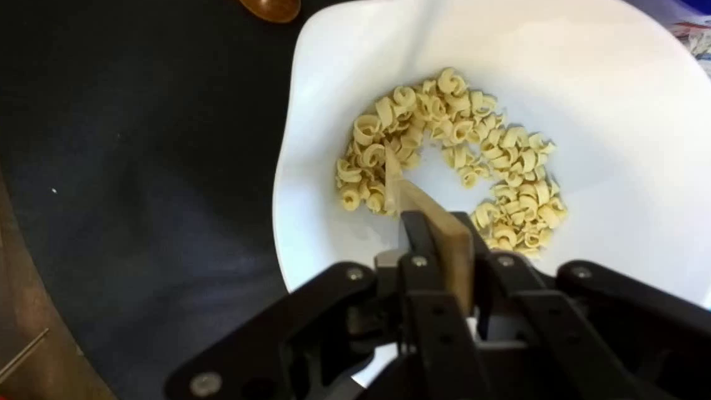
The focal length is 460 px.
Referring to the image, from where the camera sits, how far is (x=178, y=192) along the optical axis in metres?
0.43

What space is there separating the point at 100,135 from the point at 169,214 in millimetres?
93

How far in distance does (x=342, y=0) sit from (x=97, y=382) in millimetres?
1405

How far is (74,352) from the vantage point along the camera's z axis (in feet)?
4.33

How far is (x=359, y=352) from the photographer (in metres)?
0.12

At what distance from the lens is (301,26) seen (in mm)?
402

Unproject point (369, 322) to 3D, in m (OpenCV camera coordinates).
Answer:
(0.004, 0.033, 0.122)

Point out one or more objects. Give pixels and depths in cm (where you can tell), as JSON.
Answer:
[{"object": "light wooden utensil", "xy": [428, 209], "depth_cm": 16.7}, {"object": "white mixing bowl", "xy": [616, 133]}]

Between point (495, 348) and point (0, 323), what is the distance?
1605 millimetres

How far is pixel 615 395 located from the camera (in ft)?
0.24

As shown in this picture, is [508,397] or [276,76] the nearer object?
[508,397]

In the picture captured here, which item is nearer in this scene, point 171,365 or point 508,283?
point 508,283

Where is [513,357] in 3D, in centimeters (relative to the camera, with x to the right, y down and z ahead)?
(3.2, 3.2, 9.4)

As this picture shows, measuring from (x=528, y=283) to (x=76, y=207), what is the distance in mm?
442

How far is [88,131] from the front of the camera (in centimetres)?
41.9

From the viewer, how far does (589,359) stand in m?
0.08

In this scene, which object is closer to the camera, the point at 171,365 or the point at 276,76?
the point at 276,76

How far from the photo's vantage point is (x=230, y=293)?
1.510ft
